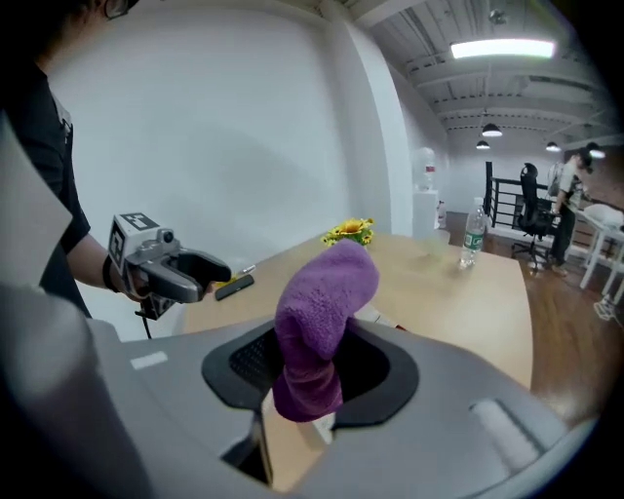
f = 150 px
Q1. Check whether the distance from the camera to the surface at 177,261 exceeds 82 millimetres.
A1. yes

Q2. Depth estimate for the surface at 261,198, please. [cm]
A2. 70.6

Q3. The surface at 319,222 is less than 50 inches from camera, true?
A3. yes

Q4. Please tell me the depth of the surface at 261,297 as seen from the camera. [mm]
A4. 479

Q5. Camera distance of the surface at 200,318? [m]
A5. 0.412

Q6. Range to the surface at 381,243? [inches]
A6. 26.5

